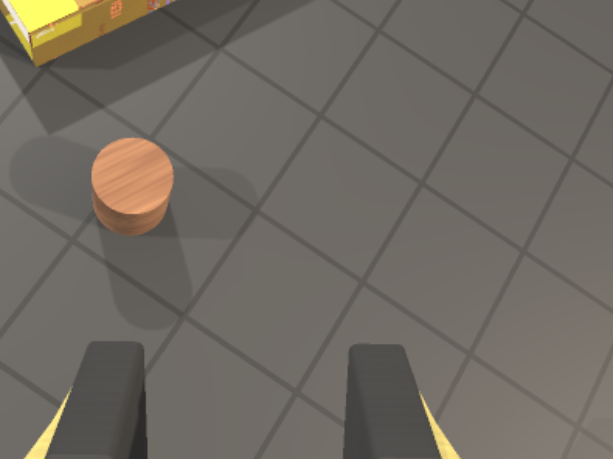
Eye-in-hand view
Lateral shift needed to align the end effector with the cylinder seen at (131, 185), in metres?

That's 0.035 m left.

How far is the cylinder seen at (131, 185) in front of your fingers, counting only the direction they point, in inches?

The cylinder seen at (131, 185): 4.4 in.

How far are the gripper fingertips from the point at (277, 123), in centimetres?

Distance is 15.8 cm.

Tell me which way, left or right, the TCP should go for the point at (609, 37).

Hmm, right.

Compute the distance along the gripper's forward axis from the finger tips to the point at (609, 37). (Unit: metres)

Something like 0.202 m.

